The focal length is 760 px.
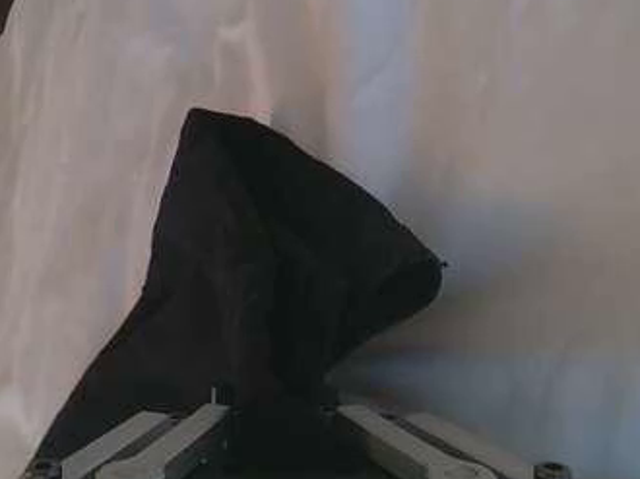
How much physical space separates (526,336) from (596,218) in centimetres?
3.0

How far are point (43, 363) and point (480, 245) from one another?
0.262 metres

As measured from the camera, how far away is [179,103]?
0.410m

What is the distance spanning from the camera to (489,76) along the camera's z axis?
20.7 centimetres

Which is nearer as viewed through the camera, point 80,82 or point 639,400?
point 639,400

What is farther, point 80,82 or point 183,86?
point 80,82

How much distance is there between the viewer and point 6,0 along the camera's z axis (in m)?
2.717

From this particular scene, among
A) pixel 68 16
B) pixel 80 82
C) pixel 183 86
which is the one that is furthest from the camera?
pixel 68 16

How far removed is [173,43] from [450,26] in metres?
0.268

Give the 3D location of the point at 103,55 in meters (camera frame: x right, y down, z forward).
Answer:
(-0.154, -0.132, 0.526)

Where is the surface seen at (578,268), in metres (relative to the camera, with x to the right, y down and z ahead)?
(0.055, 0.006, 0.170)

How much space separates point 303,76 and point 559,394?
16.7 cm

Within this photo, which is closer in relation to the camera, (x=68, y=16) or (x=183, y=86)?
(x=183, y=86)

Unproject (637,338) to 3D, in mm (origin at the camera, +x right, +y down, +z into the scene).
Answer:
(61, 19, 155)

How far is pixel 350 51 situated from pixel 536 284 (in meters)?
0.120

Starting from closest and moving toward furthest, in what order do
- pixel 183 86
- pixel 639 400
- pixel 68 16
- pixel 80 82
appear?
pixel 639 400
pixel 183 86
pixel 80 82
pixel 68 16

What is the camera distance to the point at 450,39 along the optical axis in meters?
0.224

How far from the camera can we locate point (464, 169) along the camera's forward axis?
20.7cm

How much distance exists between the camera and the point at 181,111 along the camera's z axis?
40.0cm

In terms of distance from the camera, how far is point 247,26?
1.205 feet

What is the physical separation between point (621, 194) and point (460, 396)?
5.9 centimetres

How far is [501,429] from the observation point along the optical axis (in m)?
0.174

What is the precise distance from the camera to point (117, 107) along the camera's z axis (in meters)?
0.471
